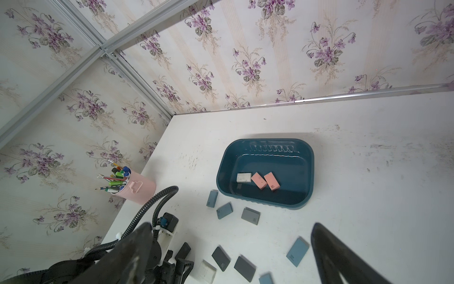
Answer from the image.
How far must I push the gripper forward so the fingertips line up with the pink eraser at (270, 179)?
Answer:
0.287 m
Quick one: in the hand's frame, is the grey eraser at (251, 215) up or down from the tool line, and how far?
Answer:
Down by 0.255 m
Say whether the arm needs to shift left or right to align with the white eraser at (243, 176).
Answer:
Right
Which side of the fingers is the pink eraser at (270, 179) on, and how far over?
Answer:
Right by 0.112 m
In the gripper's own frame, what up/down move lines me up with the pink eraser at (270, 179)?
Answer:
Down by 0.194 m
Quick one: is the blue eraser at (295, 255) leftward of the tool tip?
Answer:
No
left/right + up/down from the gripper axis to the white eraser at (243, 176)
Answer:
Right by 0.042 m, down by 0.213 m
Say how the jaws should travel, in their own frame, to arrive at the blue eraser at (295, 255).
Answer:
Right by 0.138 m, down by 0.258 m, forward by 0.137 m
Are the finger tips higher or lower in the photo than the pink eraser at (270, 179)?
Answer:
Lower
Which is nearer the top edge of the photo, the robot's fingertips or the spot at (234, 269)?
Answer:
The robot's fingertips
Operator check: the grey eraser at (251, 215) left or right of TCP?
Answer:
Right
